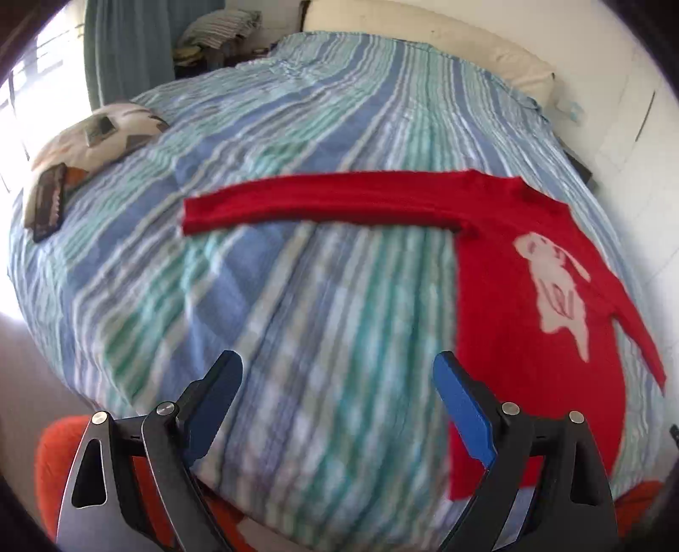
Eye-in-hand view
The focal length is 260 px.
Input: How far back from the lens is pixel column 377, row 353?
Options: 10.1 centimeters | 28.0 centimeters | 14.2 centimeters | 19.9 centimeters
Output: 19.9 centimeters
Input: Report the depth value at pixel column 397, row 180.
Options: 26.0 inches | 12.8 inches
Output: 12.8 inches
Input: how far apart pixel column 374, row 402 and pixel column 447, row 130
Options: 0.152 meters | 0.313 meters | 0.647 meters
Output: 0.647 meters
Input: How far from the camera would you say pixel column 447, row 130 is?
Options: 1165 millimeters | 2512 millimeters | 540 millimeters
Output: 540 millimeters
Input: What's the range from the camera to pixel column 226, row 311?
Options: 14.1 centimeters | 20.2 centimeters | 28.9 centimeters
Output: 20.2 centimeters
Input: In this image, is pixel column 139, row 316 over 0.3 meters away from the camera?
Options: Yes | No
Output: No
